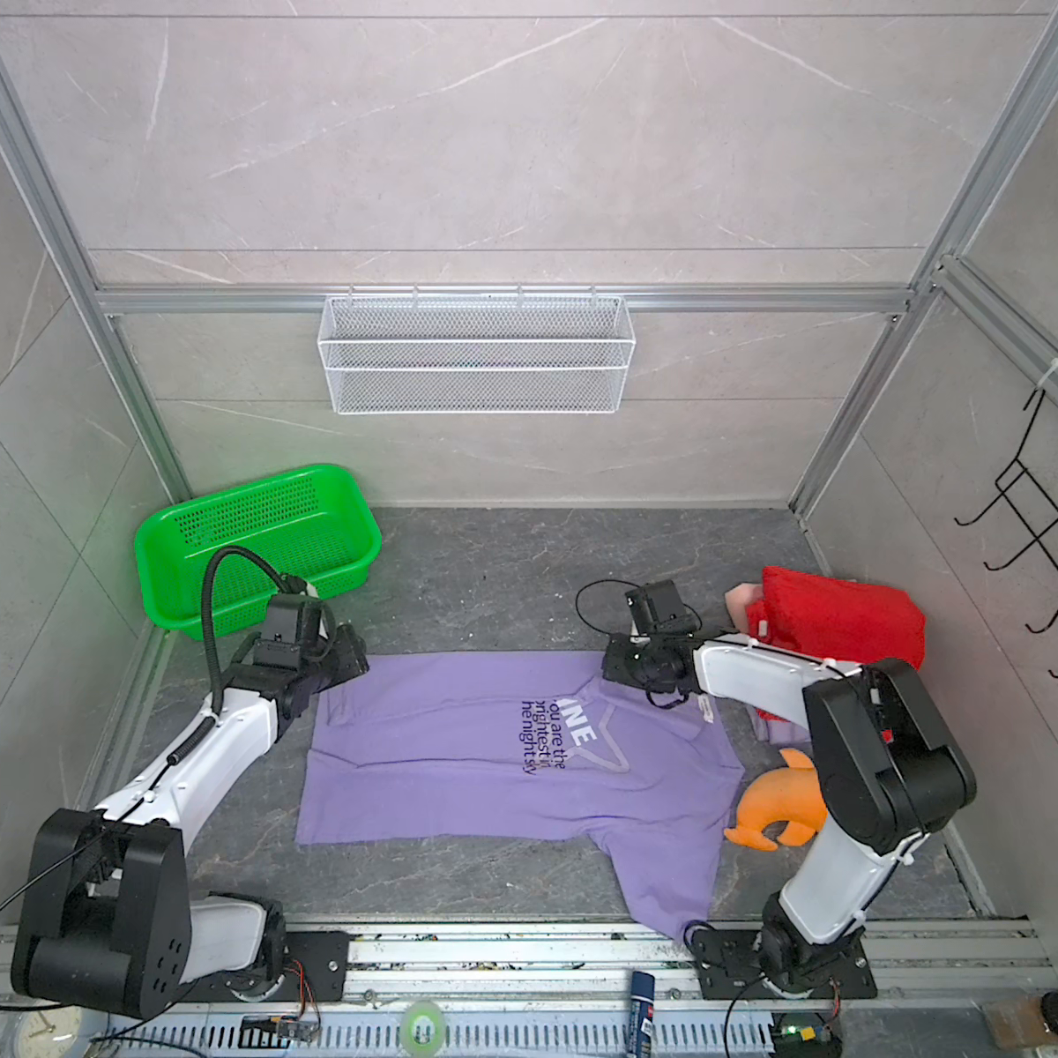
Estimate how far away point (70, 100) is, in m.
0.757
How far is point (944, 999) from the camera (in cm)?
73.6
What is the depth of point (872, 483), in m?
1.064
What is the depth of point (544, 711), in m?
0.955
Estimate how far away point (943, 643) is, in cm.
91.6
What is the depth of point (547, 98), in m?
0.750
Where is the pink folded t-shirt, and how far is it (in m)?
(738, 598), 1.073 m
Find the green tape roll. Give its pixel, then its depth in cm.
(420, 1008), 73.0 cm
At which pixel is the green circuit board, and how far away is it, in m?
(796, 1033), 0.722 m
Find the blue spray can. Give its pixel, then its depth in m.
(643, 986), 0.731 m
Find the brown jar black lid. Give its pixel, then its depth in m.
(1053, 1016), 0.638 m
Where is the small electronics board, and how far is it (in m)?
(255, 1031), 0.736 m
